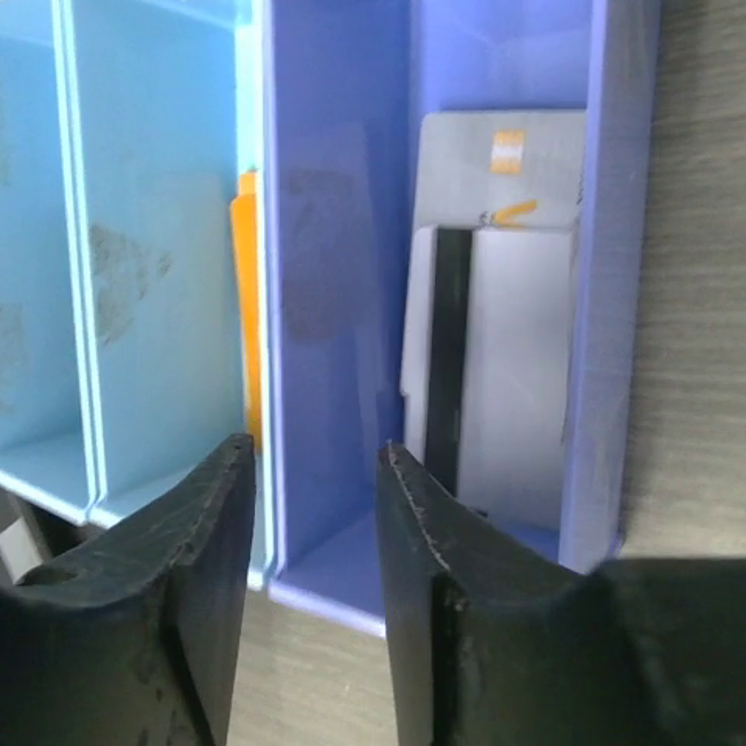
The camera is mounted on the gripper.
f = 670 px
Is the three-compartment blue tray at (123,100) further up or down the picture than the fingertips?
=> up
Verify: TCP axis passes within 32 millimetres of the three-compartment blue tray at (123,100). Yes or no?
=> no
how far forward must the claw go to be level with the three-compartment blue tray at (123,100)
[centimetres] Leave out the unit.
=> 11.5
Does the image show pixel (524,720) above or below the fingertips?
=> below
